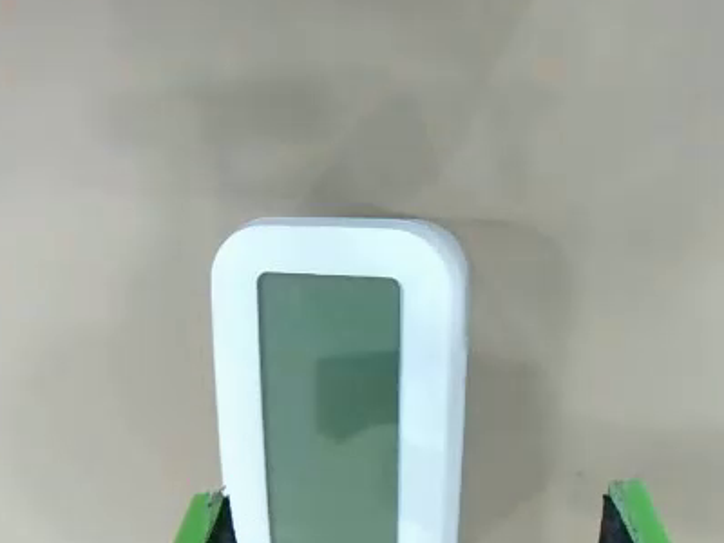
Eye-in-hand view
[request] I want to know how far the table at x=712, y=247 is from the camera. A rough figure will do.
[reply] ~192 mm
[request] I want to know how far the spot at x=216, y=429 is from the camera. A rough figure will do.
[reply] ~239 mm
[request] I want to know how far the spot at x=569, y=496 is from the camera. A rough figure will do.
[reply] ~213 mm
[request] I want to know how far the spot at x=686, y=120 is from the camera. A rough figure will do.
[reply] ~189 mm
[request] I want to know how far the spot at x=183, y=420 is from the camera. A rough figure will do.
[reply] ~242 mm
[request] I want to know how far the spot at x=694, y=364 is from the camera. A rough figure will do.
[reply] ~198 mm
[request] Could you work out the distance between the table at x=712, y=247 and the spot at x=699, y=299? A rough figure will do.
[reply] ~18 mm
